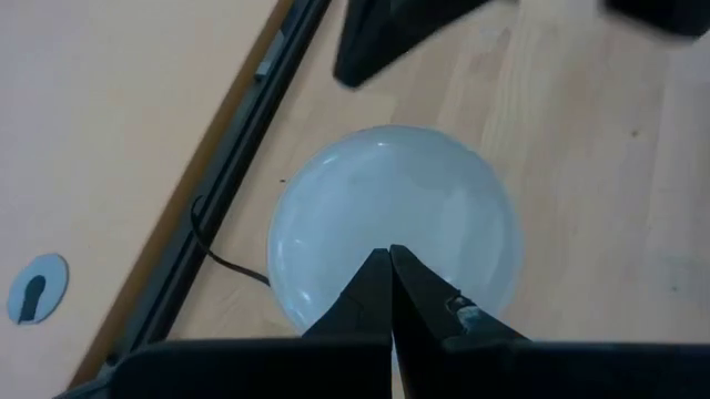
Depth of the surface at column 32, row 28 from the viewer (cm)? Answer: ~56.7 cm
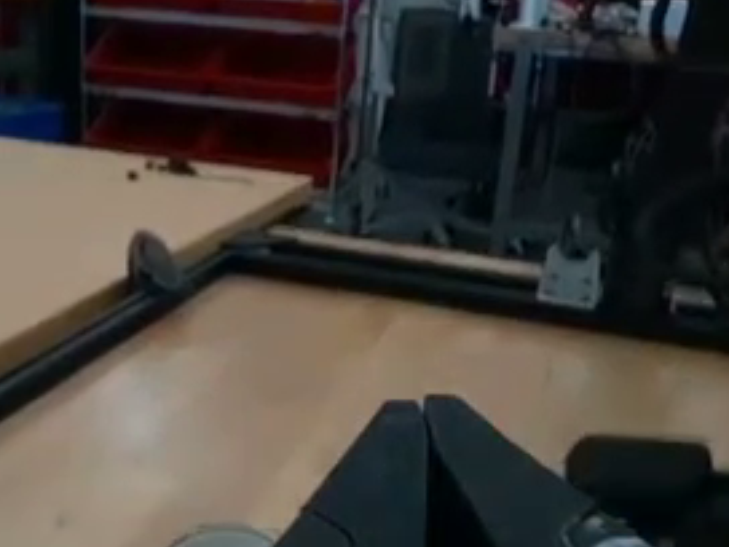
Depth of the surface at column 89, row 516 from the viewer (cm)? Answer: ~40.6 cm
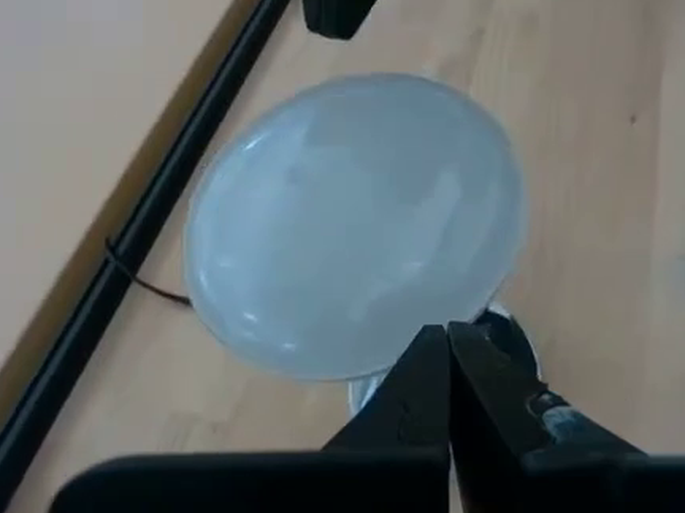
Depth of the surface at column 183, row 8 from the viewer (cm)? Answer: ~53.0 cm
